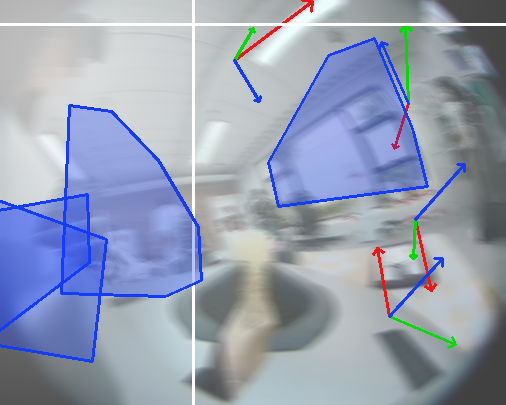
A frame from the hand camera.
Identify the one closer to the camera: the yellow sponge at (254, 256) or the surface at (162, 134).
The nearer one is the yellow sponge at (254, 256).
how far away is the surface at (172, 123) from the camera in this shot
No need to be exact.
About 1.7 m from the camera.
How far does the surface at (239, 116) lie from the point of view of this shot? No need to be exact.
The camera is 2.1 m from the surface at (239, 116).
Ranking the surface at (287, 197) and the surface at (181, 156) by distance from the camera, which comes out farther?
That would be the surface at (287, 197).
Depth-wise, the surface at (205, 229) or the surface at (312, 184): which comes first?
Should be the surface at (312, 184).
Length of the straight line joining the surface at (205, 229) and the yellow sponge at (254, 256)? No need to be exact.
The distance is about 3.7 m.
